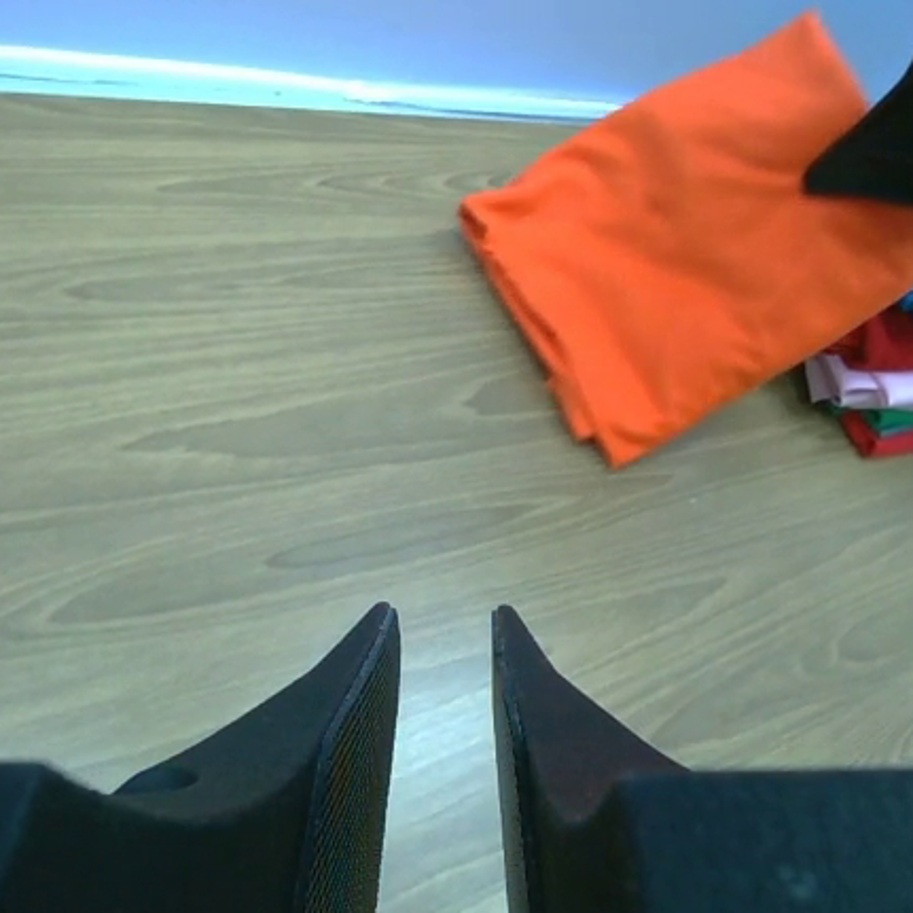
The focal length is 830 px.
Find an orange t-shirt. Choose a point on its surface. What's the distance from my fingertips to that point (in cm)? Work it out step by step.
Where the fingertips would meet: pixel (440, 623), depth: about 14.9 cm
Orange t-shirt: pixel (666, 263), depth: about 49.0 cm
Ahead = object depth - fingertip depth = 49.0 - 14.9 = 34.1 cm
Right of the fingertips: about 11.9 cm
Down from the fingertips: about -17.0 cm
Distance = sqrt(ahead^2 + right^2 + down^2) = sqrt(34.1^2 + 11.9^2 + (-17.0)^2) = 39.9 cm
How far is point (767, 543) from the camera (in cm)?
53.1
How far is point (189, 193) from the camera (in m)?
0.48
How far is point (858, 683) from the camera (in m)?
0.51
